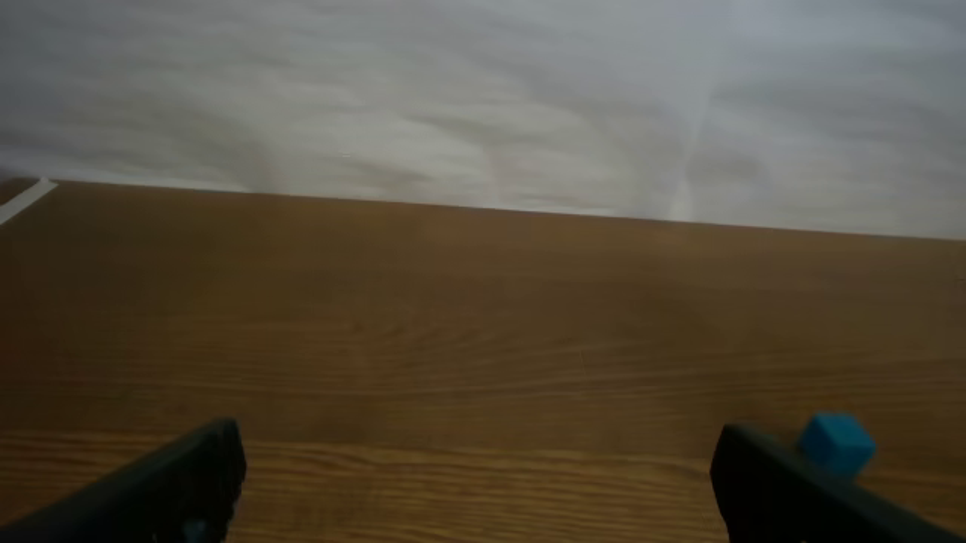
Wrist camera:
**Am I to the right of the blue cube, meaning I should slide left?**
no

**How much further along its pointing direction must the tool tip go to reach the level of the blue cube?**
about 16.3 cm

